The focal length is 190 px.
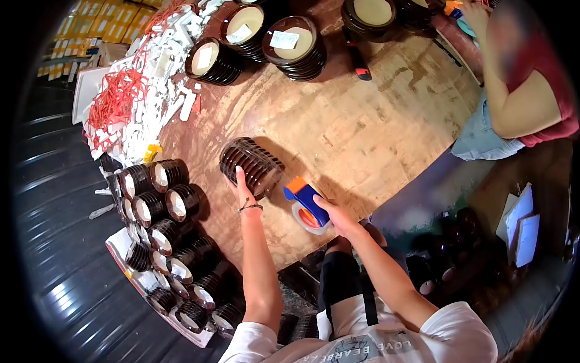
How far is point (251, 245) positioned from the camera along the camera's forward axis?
45.0 cm

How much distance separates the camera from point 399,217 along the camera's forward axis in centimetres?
122.0

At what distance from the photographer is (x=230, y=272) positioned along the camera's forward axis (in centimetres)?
75.8

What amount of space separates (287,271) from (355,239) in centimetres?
49.6

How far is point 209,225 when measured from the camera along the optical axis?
31.91 inches

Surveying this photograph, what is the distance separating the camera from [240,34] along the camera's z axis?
0.404 m

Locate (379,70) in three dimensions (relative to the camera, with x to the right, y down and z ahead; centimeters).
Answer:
(28.0, -35.3, 46.9)

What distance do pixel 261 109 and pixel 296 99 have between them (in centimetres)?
12.7

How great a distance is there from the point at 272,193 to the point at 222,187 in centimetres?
21.9

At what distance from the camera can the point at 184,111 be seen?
2.242 feet

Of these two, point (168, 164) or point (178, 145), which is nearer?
point (168, 164)

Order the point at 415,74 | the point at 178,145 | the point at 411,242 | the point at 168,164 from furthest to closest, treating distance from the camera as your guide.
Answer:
the point at 411,242, the point at 178,145, the point at 168,164, the point at 415,74

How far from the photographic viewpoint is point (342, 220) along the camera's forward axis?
0.456 m

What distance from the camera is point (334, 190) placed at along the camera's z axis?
0.607 m

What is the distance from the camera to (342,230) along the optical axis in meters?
0.462

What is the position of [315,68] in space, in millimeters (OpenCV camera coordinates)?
(66, -310, 444)

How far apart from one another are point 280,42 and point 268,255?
538 mm

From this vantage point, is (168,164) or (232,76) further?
(168,164)

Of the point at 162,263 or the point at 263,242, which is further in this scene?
the point at 162,263

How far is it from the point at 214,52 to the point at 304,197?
520mm

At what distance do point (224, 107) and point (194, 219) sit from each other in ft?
1.749

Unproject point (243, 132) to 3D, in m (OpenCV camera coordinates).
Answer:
(-0.170, -0.177, 0.650)

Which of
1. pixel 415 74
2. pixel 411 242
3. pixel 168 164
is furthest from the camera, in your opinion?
pixel 411 242
